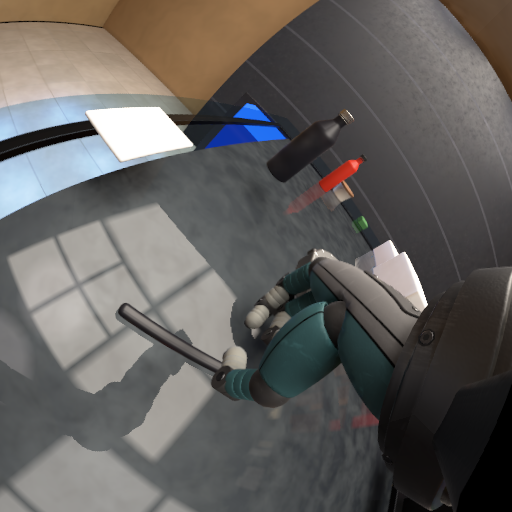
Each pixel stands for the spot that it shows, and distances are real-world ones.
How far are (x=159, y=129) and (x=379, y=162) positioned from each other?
68.77 inches

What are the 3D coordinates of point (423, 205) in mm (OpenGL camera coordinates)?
(1351, 407, -1529)

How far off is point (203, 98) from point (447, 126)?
7.814 ft

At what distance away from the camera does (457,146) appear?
1.190 m

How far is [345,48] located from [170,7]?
2.343 m

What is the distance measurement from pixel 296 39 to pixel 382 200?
1.464 m

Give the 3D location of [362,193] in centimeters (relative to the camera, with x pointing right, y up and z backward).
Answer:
(84.7, 49.7, -169.1)

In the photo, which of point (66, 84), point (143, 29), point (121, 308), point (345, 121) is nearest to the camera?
point (121, 308)

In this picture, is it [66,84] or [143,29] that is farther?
[143,29]

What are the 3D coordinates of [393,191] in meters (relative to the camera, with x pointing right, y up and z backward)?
(1.083, 0.508, -1.584)

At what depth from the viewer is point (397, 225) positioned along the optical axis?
1.694 metres

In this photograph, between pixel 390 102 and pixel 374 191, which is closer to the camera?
pixel 390 102

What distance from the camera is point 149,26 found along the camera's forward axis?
5.796 feet

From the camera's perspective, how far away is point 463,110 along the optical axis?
1.027m

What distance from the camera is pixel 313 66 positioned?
132.5cm

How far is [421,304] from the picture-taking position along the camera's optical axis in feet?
1.584

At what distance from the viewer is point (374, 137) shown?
4.746 ft

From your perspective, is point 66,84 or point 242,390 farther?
point 66,84

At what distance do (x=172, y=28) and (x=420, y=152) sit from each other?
3012 millimetres

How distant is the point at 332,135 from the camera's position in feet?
1.256

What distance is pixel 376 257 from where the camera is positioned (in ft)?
2.698

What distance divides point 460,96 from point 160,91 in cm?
290.0

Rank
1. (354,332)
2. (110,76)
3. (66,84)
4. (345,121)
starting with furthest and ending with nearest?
(110,76), (66,84), (345,121), (354,332)
